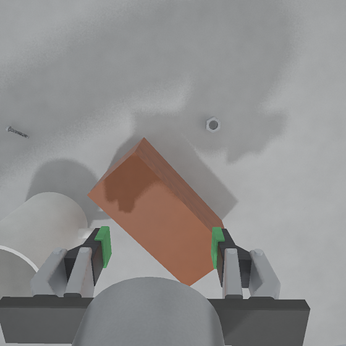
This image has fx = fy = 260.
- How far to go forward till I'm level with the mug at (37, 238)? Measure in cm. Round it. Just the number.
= 2
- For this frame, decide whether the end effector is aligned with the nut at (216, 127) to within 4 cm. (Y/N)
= N
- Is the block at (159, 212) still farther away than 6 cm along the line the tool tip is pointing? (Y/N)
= N
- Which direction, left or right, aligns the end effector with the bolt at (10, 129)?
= left
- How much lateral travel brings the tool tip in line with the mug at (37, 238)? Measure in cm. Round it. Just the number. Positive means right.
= -10
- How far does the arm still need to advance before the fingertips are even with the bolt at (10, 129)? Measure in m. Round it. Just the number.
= 0.09
